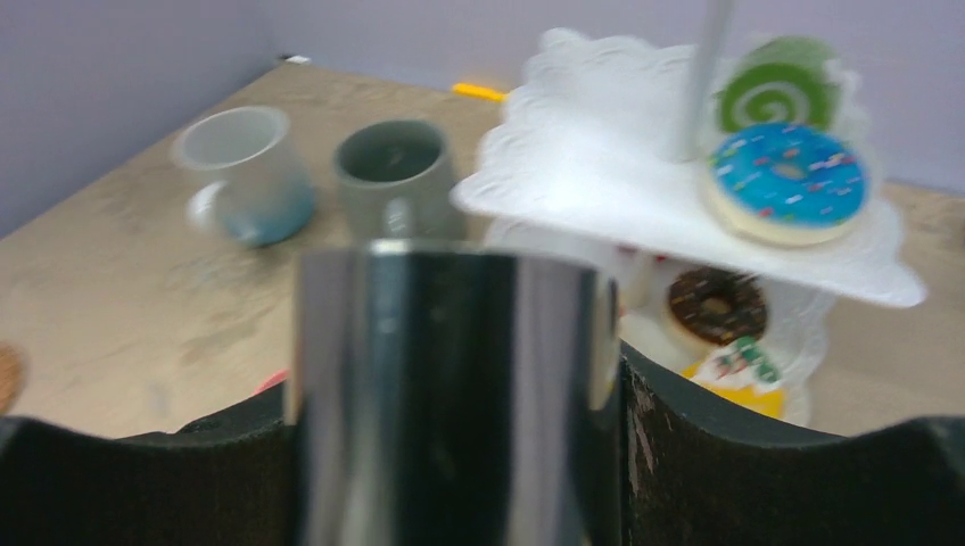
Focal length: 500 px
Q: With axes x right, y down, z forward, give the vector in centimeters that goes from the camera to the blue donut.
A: [13.2, -4.8, 21.8]
